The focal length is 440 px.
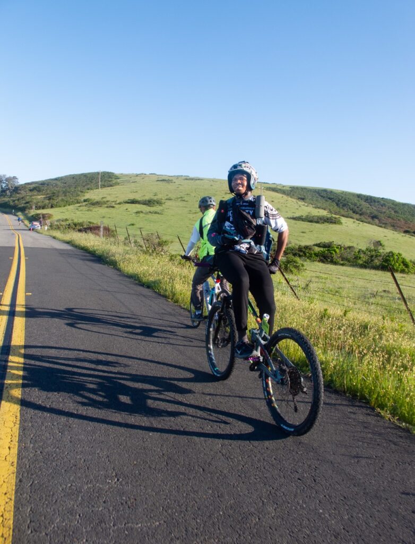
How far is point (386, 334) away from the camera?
6430 millimetres

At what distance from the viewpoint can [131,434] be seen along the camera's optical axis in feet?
10.7

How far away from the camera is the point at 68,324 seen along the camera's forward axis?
22.0 feet

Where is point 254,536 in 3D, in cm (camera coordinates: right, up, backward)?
(25, -137, -226)

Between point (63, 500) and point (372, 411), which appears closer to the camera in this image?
point (63, 500)

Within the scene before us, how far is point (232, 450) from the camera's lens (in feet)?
10.3

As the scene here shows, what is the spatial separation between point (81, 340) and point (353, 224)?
70266 mm

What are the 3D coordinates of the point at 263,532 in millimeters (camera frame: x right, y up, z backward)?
(294, -1366, -2295)

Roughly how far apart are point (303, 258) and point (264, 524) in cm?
3685

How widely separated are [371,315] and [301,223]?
54515 mm

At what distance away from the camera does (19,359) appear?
4.78m

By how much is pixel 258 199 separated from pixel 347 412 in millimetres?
2114

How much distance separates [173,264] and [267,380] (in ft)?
37.6

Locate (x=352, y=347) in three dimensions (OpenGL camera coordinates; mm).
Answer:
(1913, -993, -5773)

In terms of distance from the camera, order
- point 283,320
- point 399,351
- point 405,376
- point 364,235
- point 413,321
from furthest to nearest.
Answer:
point 364,235
point 413,321
point 283,320
point 399,351
point 405,376

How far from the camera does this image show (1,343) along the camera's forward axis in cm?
539

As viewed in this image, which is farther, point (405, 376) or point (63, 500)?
point (405, 376)

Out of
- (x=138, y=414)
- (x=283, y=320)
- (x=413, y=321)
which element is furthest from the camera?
(x=413, y=321)

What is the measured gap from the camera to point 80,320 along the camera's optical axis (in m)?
7.05

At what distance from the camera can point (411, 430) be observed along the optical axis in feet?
12.0

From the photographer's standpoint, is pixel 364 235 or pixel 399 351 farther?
pixel 364 235

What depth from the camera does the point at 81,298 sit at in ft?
29.7

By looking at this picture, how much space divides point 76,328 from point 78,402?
283 cm
